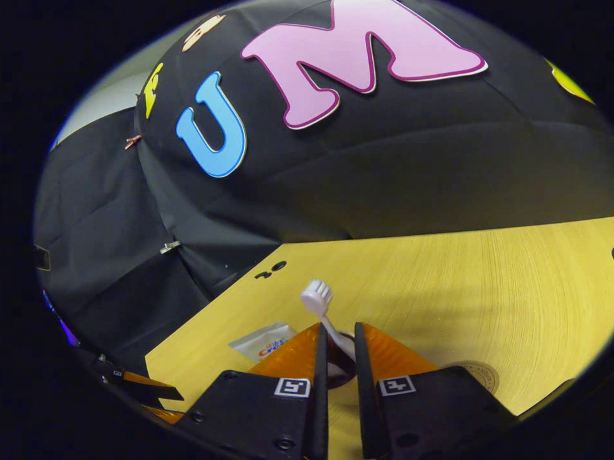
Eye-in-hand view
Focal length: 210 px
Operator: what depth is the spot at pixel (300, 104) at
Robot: About 0.293 m.
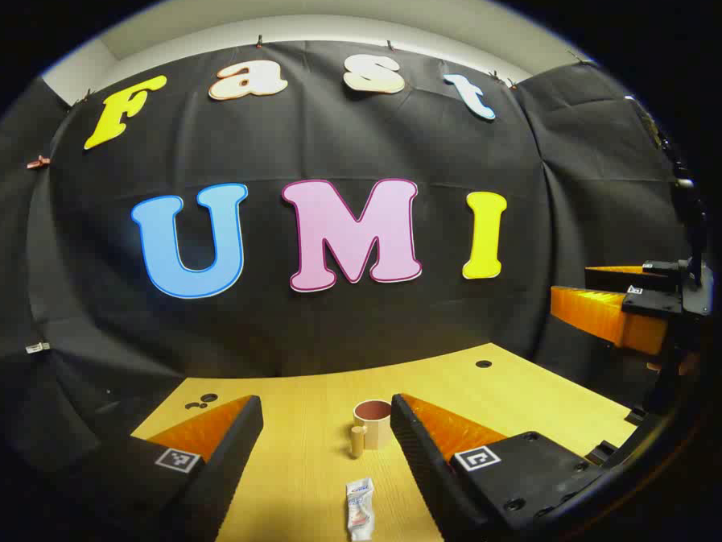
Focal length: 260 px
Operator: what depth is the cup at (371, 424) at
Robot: About 0.371 m.
